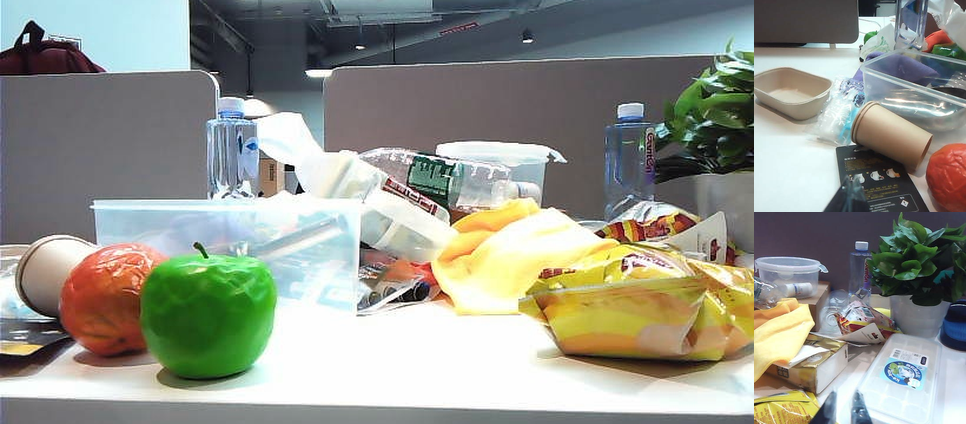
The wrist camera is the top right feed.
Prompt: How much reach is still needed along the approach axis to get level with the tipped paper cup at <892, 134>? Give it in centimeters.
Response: Looks like 14.5 cm.

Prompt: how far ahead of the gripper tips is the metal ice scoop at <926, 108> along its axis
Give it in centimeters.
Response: It's 18.4 cm.

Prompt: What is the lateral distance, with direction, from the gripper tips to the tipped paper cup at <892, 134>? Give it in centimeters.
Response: I'd say 3.5 cm to the right.

